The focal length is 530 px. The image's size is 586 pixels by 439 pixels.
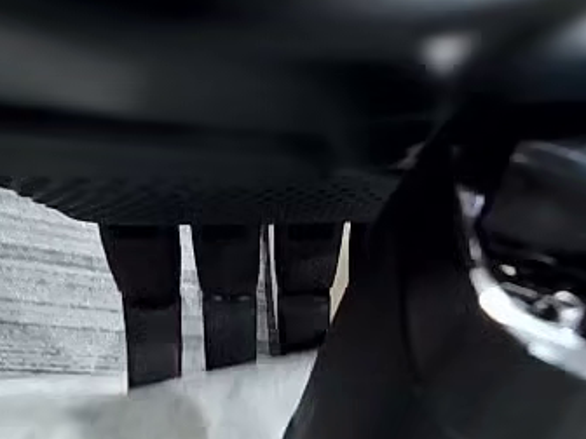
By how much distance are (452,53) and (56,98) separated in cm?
4.2

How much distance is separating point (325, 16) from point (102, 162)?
3.4cm

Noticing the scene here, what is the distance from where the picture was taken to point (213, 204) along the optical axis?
0.289ft

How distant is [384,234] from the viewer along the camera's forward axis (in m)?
0.070

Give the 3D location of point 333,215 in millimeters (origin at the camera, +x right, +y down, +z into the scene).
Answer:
(7, -1, 92)

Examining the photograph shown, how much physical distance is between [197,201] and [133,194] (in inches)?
0.40

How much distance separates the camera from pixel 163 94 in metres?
0.058

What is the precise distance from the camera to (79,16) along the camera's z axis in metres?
0.052

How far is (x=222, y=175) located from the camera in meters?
0.075

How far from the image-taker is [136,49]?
5.5cm

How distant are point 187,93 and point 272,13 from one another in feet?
0.040

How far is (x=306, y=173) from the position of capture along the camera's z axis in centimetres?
7.6

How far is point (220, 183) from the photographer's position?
79 millimetres

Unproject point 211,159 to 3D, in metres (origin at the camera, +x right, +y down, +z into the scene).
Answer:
(-0.011, -0.008, 0.070)

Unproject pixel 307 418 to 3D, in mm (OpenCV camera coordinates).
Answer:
(2, 32, 81)

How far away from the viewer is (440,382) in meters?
0.058

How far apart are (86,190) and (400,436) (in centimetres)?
5.6
